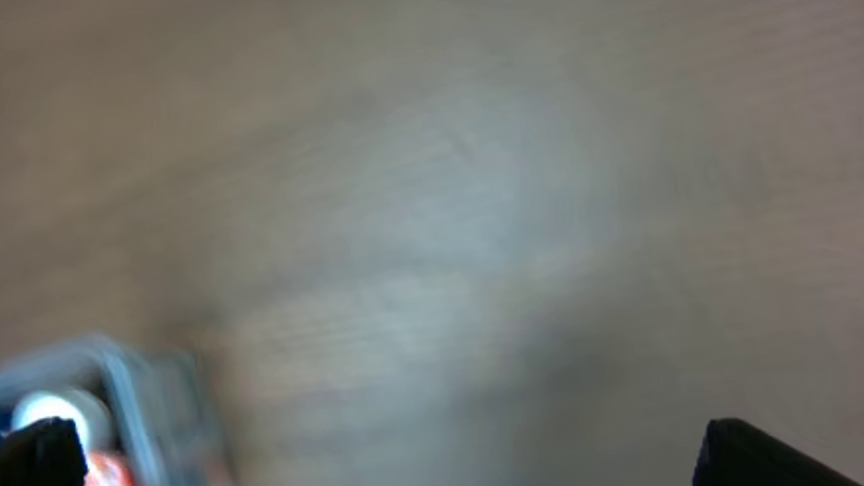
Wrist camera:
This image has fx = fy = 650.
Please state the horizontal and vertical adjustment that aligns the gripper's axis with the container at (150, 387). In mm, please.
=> Left by 119 mm, down by 144 mm.
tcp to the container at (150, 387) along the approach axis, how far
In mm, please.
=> 191 mm.
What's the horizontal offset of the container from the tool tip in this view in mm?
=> Left by 119 mm.
